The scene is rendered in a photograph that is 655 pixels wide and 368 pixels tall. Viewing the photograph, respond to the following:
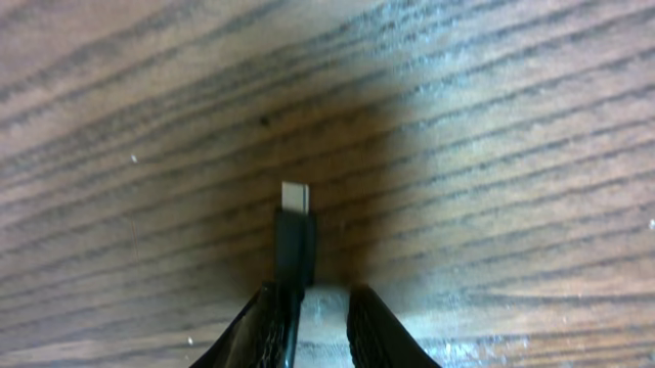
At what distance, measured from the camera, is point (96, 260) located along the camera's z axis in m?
0.10

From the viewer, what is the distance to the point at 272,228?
0.306ft

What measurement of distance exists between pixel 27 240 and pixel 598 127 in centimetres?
16.2

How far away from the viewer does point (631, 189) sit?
3.38 inches

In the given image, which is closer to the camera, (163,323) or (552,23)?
(552,23)

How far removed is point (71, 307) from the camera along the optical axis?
10.2 centimetres

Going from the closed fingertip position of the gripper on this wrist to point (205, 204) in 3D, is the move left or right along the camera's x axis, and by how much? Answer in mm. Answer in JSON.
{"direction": "left", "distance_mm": 33}

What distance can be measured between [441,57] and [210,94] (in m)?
0.06

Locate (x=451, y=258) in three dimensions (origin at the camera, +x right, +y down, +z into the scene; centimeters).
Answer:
(3.6, 2.1, 9.2)

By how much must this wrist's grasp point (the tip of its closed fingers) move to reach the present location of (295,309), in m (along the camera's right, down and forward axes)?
(-0.008, 0.002, 0.001)

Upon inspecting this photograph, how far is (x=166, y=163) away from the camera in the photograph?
9.1 centimetres

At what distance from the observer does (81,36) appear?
0.279 feet

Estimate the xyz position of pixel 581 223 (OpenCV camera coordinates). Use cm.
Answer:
(6.9, 1.1, 8.9)

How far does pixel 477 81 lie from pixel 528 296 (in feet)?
0.20

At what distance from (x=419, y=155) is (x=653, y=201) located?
0.06 m

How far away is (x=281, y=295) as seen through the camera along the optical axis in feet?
0.30

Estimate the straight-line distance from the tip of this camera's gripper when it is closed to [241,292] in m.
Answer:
0.03

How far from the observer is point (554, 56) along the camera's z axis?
8.0cm

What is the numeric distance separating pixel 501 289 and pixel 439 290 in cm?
1.8

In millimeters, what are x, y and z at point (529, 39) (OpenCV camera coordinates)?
(50, -35, 80)

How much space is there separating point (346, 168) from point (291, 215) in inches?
0.78

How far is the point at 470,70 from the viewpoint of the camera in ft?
0.27
